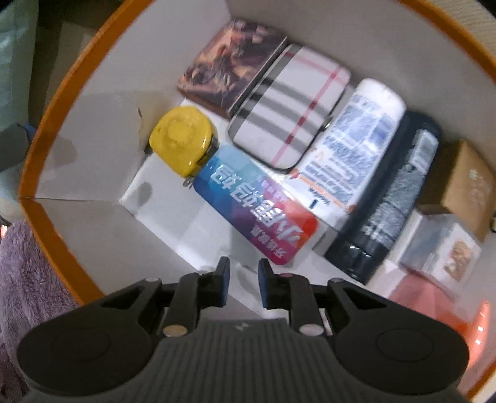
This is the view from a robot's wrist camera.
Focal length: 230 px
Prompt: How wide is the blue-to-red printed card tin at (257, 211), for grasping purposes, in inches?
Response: 1.9

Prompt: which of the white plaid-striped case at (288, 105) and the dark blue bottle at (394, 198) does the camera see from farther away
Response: white plaid-striped case

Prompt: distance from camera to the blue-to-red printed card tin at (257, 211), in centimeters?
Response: 17.5

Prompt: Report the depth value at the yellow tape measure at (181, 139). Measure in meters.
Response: 0.177

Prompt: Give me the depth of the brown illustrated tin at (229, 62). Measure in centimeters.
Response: 16.5

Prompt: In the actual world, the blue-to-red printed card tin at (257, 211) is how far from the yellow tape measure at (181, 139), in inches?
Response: 3.3

